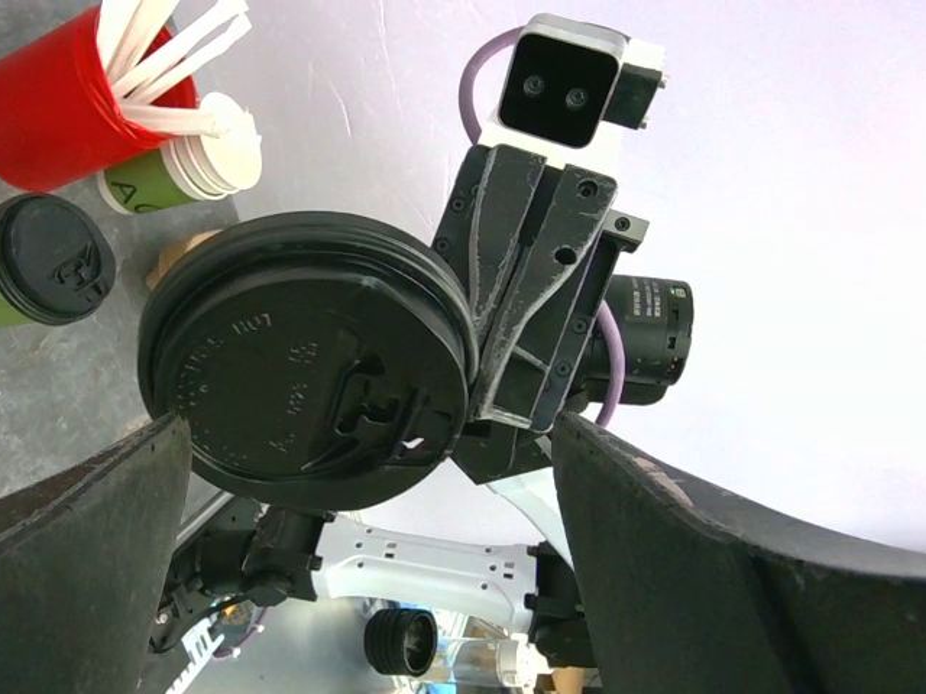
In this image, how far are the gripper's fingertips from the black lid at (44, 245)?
It measures 34.8 cm.
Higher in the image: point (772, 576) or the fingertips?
The fingertips are higher in the image.
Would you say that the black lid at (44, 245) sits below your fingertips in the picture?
No.
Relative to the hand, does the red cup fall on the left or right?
That's left.
